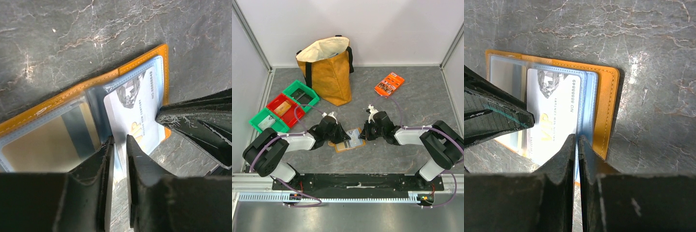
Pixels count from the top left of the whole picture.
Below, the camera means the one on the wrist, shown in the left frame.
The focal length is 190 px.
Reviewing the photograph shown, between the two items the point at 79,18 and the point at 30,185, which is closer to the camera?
the point at 30,185

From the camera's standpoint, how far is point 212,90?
263 millimetres

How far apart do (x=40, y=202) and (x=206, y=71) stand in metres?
0.24

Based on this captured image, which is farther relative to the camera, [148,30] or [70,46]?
[148,30]

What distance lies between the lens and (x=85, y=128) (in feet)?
0.45

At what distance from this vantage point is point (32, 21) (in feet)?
0.31

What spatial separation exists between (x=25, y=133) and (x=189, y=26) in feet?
0.56

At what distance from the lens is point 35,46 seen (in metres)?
0.10

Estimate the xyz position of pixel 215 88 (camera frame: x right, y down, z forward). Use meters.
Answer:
(0.144, -0.040, 0.266)

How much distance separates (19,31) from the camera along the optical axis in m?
0.09

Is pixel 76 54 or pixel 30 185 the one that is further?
pixel 76 54

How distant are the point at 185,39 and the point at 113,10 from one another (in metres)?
0.09

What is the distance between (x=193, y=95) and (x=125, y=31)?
0.437 feet

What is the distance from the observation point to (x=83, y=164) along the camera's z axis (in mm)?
91

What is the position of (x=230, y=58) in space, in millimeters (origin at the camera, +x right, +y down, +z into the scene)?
(167, -83, 267)

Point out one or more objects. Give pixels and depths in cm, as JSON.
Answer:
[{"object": "white credit card", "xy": [134, 108], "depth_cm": 15.5}]

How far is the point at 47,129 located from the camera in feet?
0.39

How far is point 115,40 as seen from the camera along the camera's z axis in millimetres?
131
